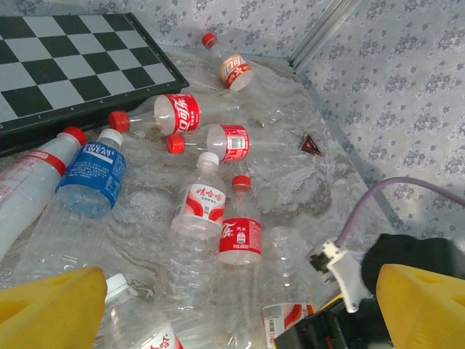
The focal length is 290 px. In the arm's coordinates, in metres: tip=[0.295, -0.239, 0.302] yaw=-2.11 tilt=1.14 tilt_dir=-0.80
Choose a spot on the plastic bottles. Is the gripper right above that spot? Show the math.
Plastic bottles: pixel (200, 211)
Where the gripper would land: (107, 348)
Error right in the picture ≈ 0.065 m
Error up in the picture ≈ 0.147 m
Picture right, in the arm's axes = (cos(yaw), sin(yaw)) = (cos(-2.11), sin(-2.11)) = (-0.513, -0.858)
Picture up, in the arm's axes = (-sin(yaw), cos(yaw)) = (0.858, -0.513)
Move = error right × picture right + error up × picture up = 0.065 × (-0.513, -0.858) + 0.147 × (0.858, -0.513) = (0.093, -0.131) m
New position = tip + move = (0.295, -0.239) + (0.093, -0.131) = (0.388, -0.370) m
Distance to move = √(0.093² + (-0.131)²) = 0.161 m
Lined up (within 0.02 m)? 0.161 ≥ 0.02, so no
